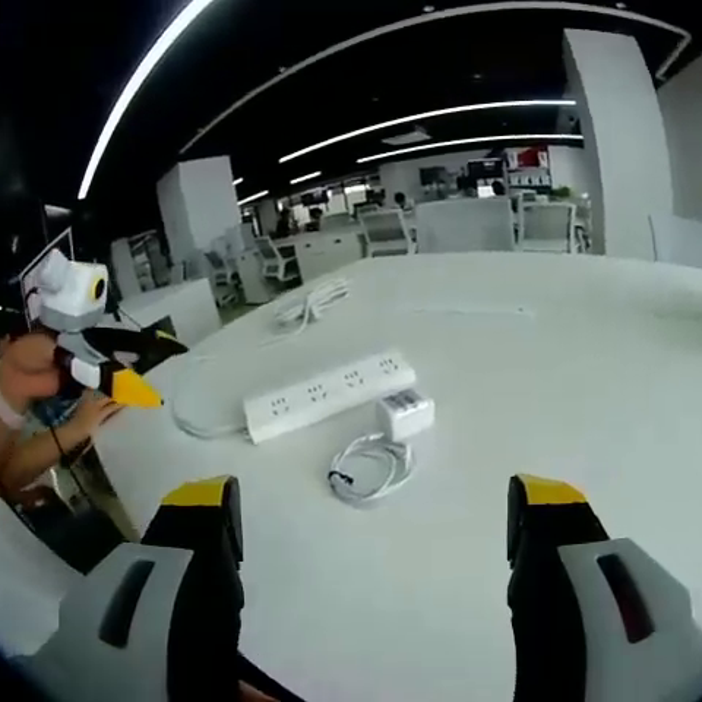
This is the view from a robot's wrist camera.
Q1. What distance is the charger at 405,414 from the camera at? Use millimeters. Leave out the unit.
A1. 276

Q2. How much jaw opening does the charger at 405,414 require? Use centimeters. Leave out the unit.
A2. 5.0

